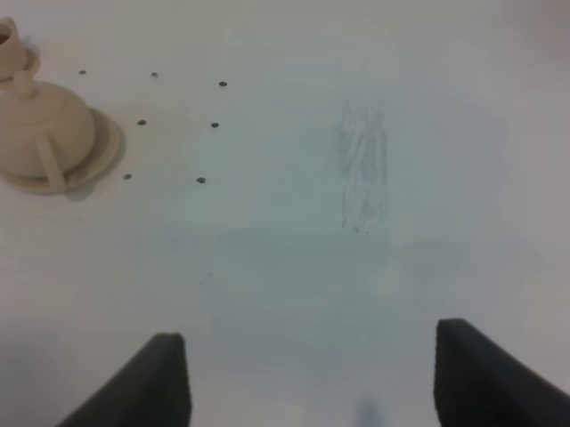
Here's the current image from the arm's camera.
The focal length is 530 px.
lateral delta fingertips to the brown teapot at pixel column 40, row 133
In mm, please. 196 millimetres left
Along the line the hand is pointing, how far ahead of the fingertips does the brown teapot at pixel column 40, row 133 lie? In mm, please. 325 millimetres
